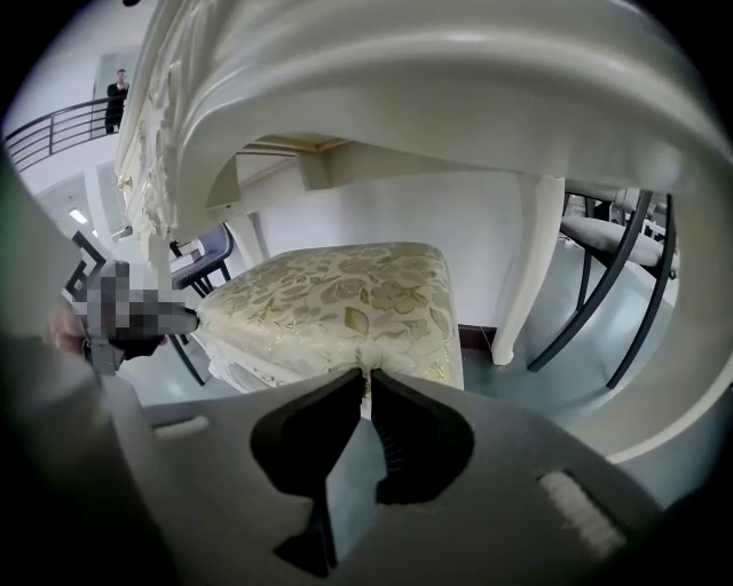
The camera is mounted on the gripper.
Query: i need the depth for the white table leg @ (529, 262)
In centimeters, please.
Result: About 28.2 centimetres
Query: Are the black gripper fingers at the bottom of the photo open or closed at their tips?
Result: Nearly closed
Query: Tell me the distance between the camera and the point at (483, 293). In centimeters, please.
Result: About 44.6 centimetres
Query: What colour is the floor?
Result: The floor is a bluish grey.
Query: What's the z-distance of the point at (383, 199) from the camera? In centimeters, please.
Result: About 41.9 centimetres
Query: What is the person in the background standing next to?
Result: A dark railing
